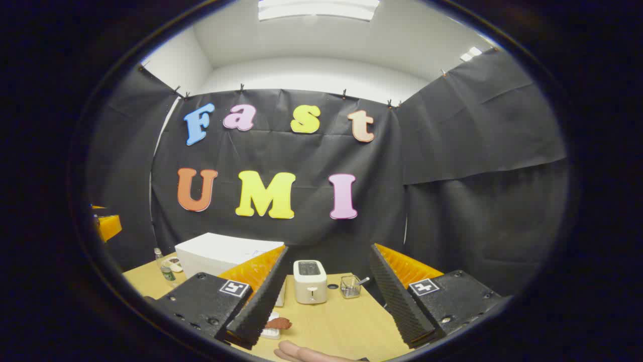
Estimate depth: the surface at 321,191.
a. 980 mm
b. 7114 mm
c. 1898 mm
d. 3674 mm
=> a
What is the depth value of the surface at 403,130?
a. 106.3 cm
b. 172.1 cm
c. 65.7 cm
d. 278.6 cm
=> a
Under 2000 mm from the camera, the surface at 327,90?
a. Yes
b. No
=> a
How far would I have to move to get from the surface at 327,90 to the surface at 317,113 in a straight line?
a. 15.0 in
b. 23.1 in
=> a
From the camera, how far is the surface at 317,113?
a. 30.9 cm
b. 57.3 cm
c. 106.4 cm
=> c
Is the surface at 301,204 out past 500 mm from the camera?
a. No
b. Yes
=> b
